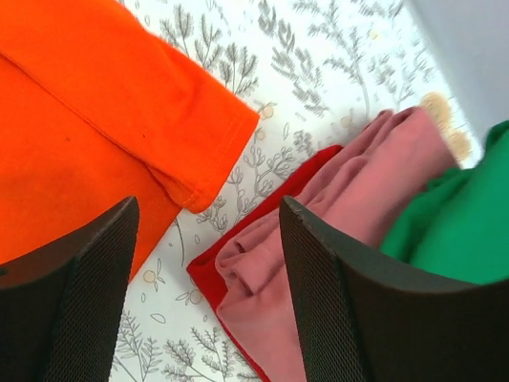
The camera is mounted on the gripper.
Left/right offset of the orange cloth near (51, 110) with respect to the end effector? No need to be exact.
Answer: Something like 10 cm left.
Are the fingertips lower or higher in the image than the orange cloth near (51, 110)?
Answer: In the image, the fingertips appear lower than the orange cloth near (51, 110).
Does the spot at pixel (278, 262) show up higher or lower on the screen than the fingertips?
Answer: The spot at pixel (278, 262) is lower in the picture.
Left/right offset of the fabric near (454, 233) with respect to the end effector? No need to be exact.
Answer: Something like 13 cm right.
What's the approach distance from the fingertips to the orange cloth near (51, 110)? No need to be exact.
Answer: 10 cm ahead.
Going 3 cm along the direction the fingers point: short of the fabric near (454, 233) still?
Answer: No.
